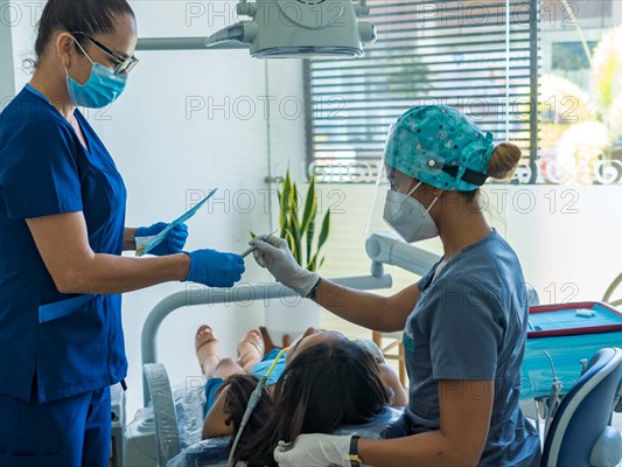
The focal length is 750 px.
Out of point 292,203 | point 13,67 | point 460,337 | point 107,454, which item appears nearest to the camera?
point 460,337

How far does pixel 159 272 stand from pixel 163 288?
6.47ft

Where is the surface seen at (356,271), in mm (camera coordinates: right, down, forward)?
(258, 215, 4254)

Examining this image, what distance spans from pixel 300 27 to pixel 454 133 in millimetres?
396

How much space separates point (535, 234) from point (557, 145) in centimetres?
45

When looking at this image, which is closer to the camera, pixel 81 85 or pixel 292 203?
pixel 81 85

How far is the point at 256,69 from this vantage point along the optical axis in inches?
163

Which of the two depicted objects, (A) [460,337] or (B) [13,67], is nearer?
(A) [460,337]

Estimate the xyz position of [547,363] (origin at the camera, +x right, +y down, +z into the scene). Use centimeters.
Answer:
(53, 29, 167)

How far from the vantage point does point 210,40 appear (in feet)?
5.42

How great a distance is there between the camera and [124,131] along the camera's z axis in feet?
9.88

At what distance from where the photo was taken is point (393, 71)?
4128mm

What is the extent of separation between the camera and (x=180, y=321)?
3.53m

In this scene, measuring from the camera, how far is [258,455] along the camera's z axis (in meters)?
1.58

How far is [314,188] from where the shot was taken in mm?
3952

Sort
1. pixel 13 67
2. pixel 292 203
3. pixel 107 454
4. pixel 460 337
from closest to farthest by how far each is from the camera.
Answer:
pixel 460 337 < pixel 107 454 < pixel 13 67 < pixel 292 203

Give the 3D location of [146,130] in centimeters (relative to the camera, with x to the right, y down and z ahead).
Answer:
(-70, -44, 316)

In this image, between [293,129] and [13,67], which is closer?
[13,67]

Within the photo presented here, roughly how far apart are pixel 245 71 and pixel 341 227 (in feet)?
3.34

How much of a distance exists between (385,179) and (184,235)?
540 millimetres

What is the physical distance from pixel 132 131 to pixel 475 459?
221 centimetres

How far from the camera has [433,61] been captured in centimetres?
401

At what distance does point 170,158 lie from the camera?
11.0 ft
